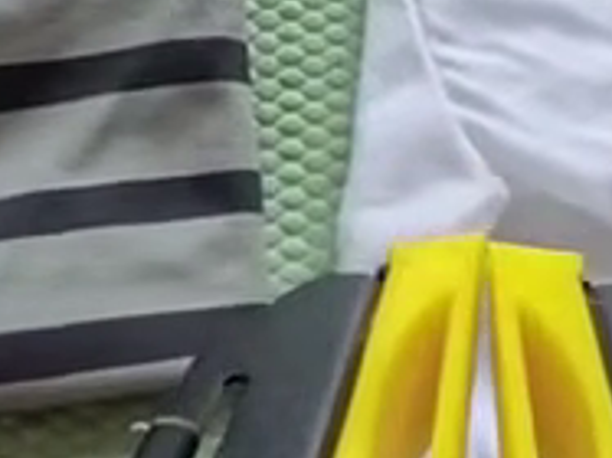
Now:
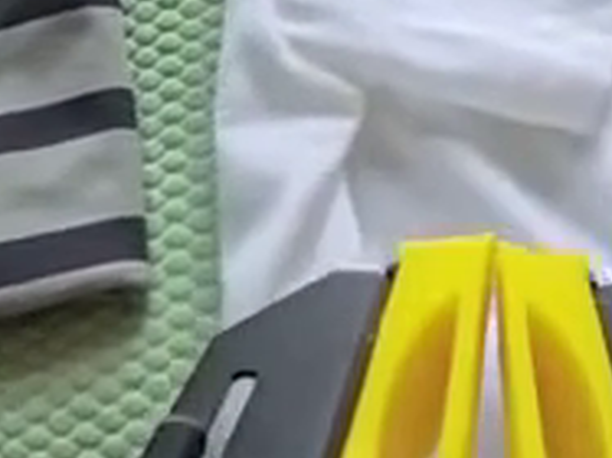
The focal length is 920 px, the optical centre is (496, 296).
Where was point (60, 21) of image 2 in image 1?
[191, 91]
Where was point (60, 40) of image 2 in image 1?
[189, 112]
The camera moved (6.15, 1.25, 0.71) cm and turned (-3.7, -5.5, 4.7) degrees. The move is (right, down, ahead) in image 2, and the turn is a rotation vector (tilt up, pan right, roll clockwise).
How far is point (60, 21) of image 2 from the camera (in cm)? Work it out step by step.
Match in image 1: (191, 91)
Lens distortion: too large to triangulate
Depth ≈ 25.3 cm
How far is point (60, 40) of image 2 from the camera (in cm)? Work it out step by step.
Match in image 1: (189, 112)
Lens distortion: too large to triangulate
Depth ≈ 25.3 cm
